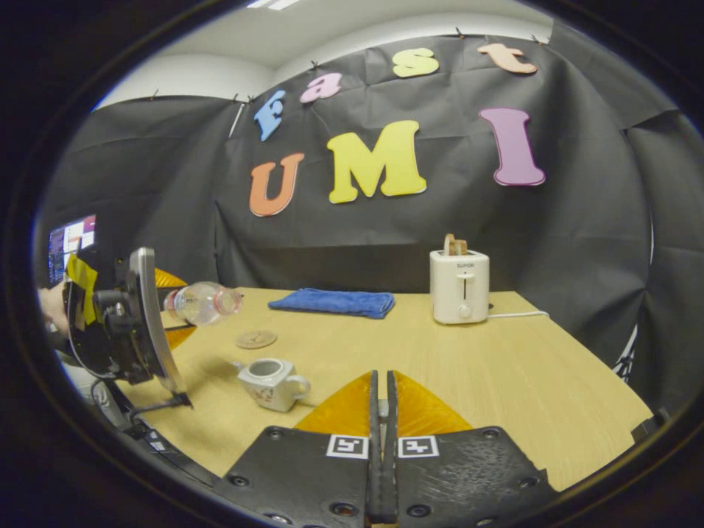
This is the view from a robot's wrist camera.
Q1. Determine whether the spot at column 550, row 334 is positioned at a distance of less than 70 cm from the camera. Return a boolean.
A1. true

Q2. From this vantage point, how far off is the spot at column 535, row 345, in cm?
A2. 29.5 cm

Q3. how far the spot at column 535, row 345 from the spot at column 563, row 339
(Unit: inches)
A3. 2.8 in

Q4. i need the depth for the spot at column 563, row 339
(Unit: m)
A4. 0.280 m

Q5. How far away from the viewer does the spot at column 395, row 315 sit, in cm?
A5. 56.6 cm

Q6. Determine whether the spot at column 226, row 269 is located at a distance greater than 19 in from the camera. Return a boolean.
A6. true

